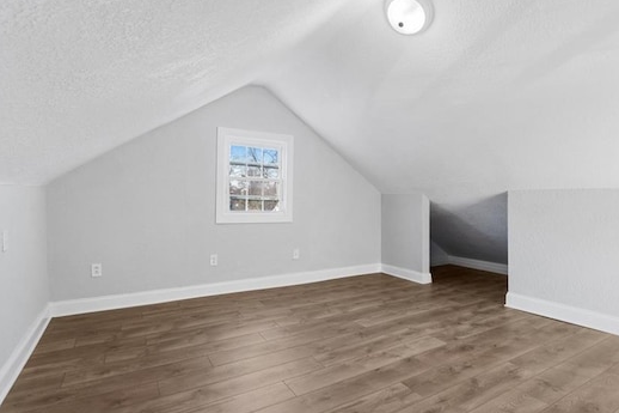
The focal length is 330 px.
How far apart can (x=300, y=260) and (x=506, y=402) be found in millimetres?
2780

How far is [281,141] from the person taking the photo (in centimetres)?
401

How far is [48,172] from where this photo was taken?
236 cm

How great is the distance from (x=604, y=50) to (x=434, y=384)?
1989 millimetres

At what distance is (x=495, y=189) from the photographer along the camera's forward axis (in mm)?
3230

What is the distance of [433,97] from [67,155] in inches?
99.8

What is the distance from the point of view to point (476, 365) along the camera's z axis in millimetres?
1982

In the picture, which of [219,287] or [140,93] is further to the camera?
[219,287]

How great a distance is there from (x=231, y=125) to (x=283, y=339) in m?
2.36

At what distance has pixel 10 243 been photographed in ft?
6.32

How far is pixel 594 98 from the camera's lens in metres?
1.94

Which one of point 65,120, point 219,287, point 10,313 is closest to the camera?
point 65,120

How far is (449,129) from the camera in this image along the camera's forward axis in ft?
9.12

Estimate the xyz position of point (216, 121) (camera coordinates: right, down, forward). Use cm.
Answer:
(-99, -91, 363)

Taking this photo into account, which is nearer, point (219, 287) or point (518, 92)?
point (518, 92)

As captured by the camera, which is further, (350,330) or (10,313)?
(350,330)

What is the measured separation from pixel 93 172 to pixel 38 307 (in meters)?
1.18

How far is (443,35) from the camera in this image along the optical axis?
78.7 inches

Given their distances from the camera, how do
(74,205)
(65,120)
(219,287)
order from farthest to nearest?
1. (219,287)
2. (74,205)
3. (65,120)

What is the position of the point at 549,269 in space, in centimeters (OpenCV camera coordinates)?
(214, 57, 285)

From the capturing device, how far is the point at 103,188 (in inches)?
123

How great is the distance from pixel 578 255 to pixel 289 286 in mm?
2850

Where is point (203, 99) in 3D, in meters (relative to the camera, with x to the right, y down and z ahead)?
(-0.85, -0.86, 2.73)
